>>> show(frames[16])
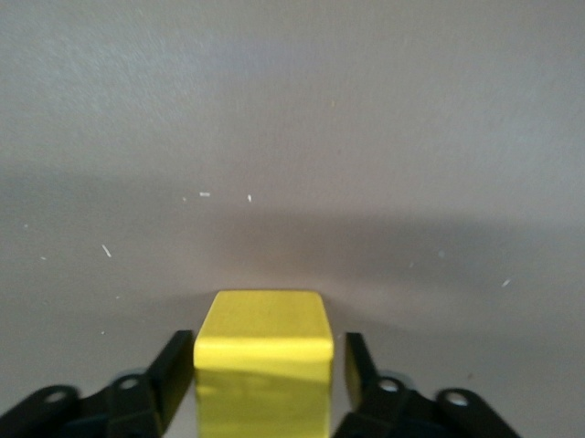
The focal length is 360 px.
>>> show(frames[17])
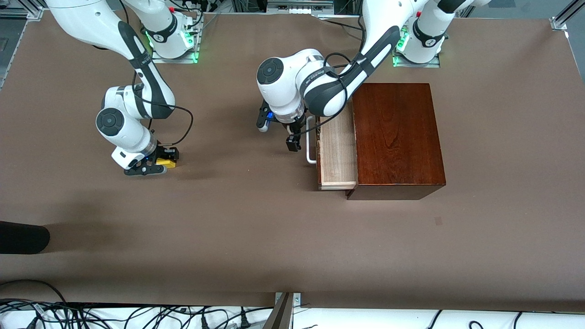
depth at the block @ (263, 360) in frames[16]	0.123 metres
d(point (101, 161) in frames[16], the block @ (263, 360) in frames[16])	0.115 metres
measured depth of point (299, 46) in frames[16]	0.153 metres
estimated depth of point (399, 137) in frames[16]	0.161 metres
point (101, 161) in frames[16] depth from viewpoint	0.161 metres
